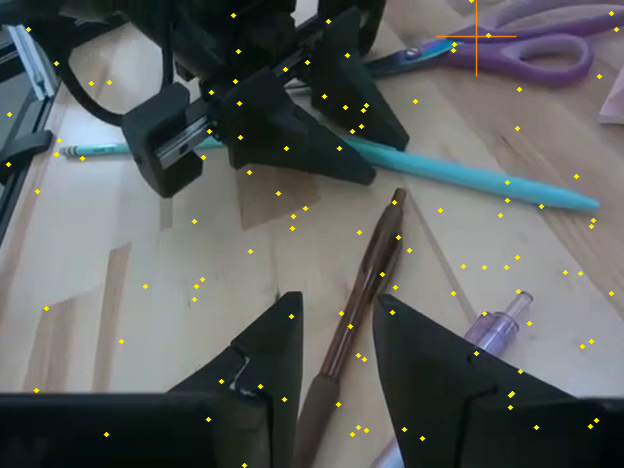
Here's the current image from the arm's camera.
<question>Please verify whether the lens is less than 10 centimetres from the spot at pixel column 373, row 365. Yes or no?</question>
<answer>No.</answer>
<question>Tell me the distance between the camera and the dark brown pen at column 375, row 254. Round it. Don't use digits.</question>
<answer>Nineteen centimetres.</answer>
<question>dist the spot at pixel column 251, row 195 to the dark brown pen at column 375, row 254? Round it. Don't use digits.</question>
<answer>Nine centimetres.</answer>
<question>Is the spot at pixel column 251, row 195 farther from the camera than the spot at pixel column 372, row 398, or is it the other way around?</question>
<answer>The spot at pixel column 251, row 195.</answer>
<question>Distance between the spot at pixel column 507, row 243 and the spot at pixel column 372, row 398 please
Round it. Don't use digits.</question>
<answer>Nine centimetres.</answer>
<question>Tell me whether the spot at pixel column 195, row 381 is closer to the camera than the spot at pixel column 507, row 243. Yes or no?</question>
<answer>Yes.</answer>
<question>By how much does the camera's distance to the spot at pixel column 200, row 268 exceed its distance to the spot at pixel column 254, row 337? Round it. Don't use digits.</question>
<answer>Fifteen centimetres.</answer>
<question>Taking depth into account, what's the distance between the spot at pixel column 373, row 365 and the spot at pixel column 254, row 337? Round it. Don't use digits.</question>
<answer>Ten centimetres.</answer>
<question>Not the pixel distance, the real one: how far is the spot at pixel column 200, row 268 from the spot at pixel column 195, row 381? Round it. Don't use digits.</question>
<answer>Seventeen centimetres.</answer>
